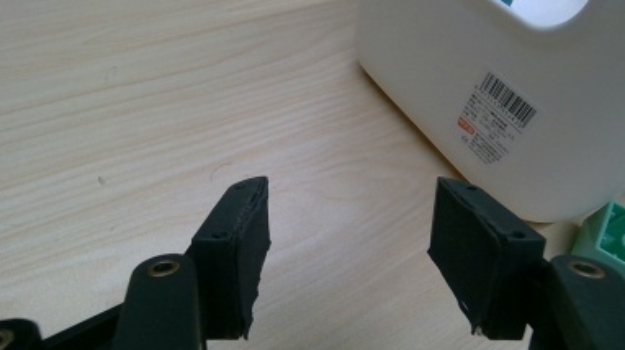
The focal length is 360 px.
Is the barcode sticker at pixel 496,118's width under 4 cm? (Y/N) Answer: Y
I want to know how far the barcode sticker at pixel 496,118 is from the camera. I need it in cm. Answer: 14.4 cm
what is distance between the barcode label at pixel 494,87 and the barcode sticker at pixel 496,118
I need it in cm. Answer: 1.3 cm
